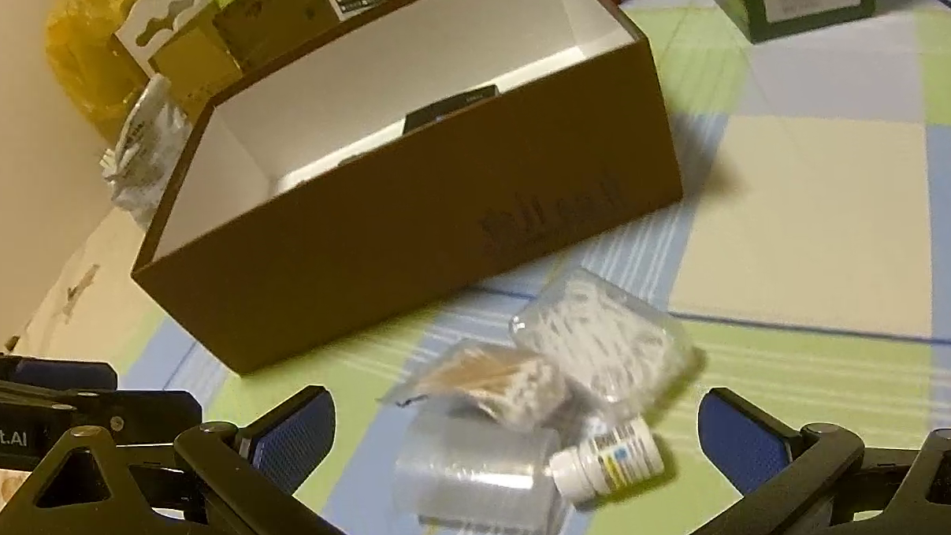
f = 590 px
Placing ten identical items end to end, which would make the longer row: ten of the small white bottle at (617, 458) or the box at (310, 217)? the box
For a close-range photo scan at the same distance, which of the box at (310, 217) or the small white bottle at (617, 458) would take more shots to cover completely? the box
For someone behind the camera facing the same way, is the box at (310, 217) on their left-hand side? yes
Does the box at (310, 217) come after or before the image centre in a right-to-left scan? after
